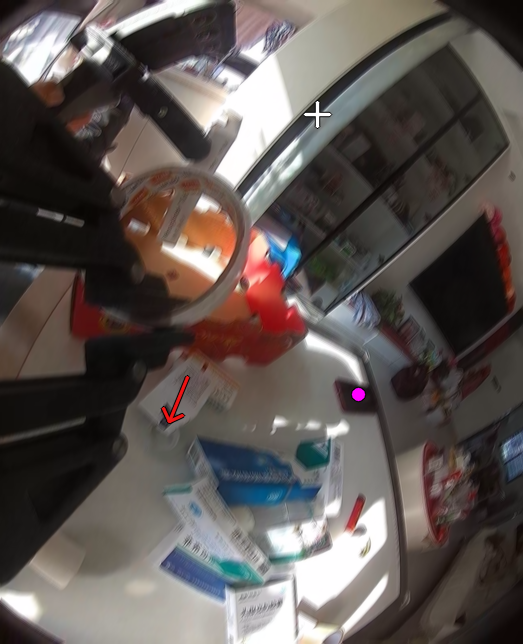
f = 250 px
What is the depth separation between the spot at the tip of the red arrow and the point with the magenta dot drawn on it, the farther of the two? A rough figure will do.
~31 cm
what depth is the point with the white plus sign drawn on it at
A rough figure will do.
~69 cm
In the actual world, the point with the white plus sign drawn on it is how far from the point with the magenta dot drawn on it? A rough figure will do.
~99 cm
